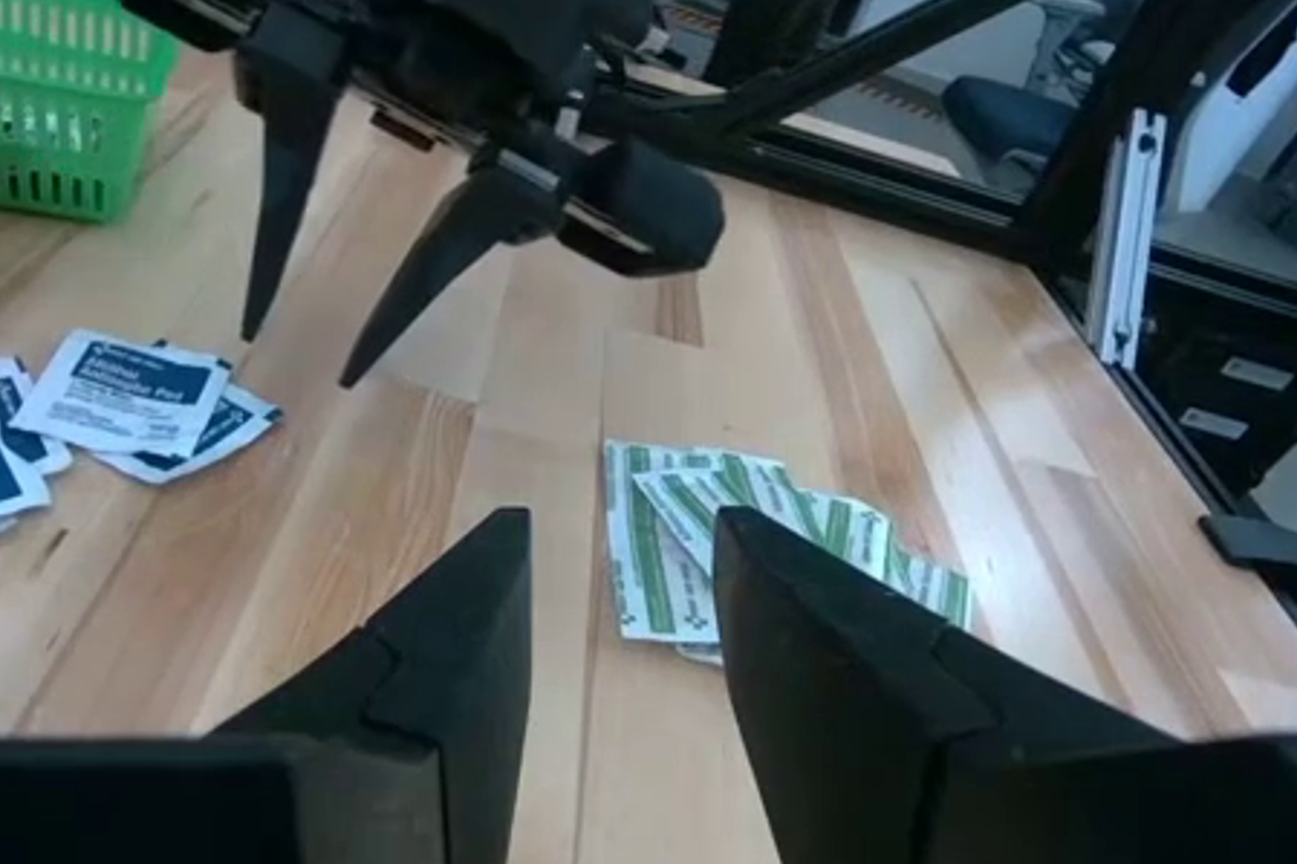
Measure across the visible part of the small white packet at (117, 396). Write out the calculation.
Real size ≈ 5.0 cm
Edges: (39, 380), (209, 415)
Size in the image = √((209 − 39)² + (415 − 380)²) = 174 px
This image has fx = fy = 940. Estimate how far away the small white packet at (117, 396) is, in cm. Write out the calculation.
Distance = focal length × real size ÷ size in the image = 940 × 5.0 ÷ 174 = 27.0 cm
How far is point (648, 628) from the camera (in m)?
0.256
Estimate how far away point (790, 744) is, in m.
0.083
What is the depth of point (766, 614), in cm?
8.7
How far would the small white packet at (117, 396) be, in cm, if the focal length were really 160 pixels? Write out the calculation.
Distance = focal length × real size ÷ size in the image = 160 × 5.0 ÷ 174 = 4.6 cm
